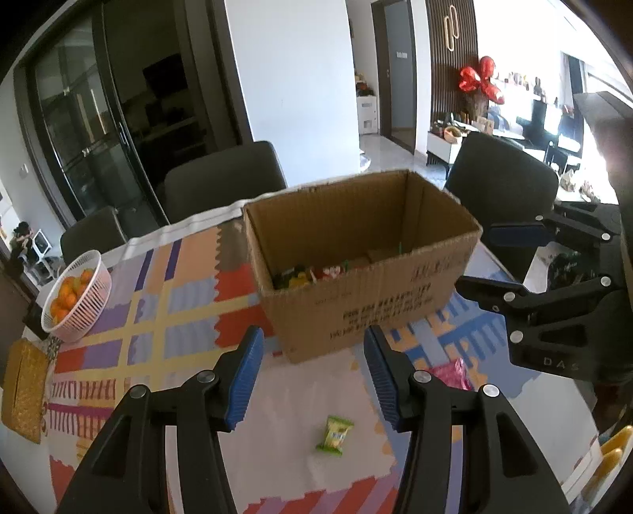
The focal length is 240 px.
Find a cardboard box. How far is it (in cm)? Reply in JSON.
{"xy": [363, 216], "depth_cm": 33.3}
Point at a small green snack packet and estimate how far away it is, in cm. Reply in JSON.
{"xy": [337, 427], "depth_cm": 21.9}
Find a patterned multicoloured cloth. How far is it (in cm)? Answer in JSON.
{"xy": [183, 300], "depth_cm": 38.3}
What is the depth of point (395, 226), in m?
0.364
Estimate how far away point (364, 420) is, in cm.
23.0
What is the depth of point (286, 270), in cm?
36.3
